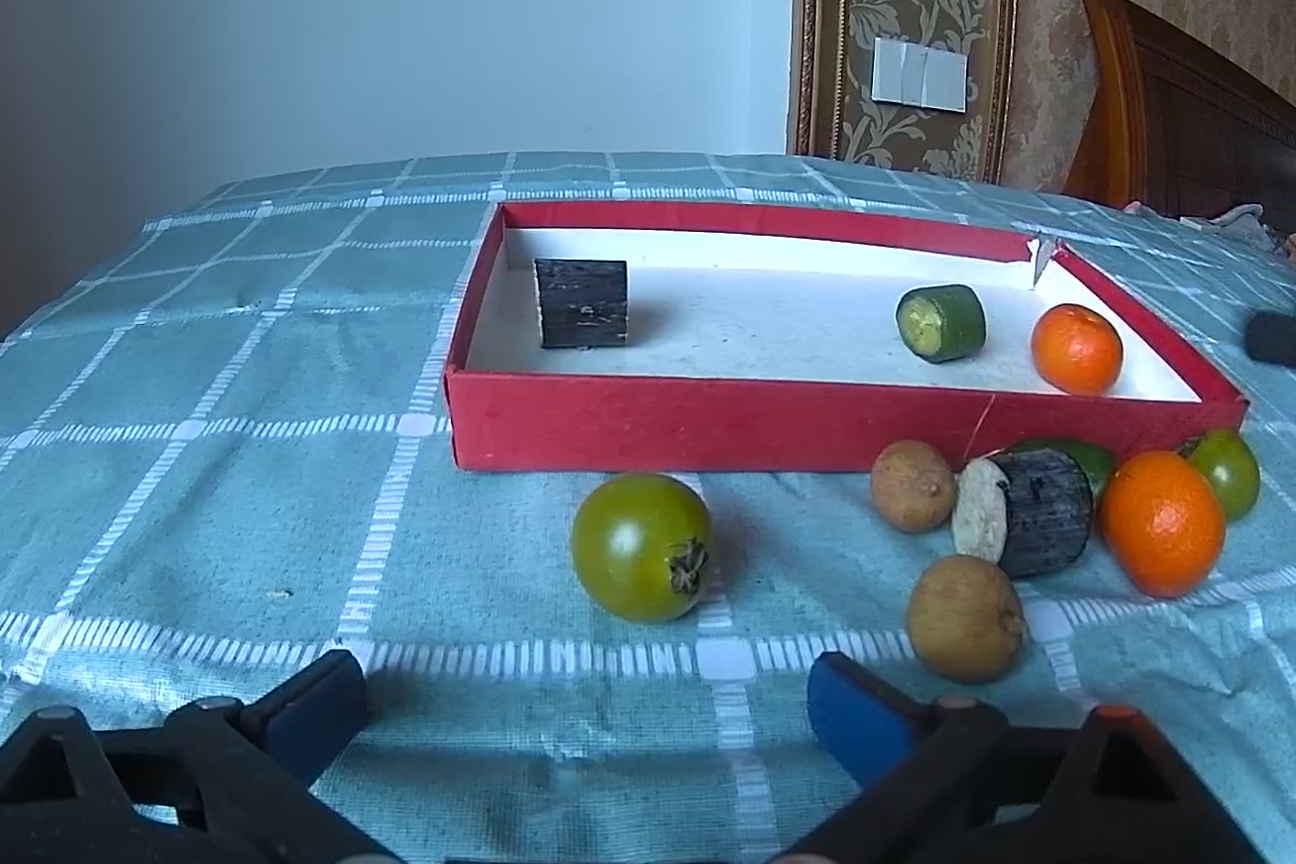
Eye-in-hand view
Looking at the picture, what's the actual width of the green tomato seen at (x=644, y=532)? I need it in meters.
0.031 meters wide.
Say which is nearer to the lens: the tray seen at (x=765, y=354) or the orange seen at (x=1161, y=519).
Should be the orange.
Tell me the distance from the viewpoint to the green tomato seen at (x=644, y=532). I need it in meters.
Maybe 0.161 meters.
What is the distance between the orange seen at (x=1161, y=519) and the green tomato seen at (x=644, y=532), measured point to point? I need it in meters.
0.146 meters
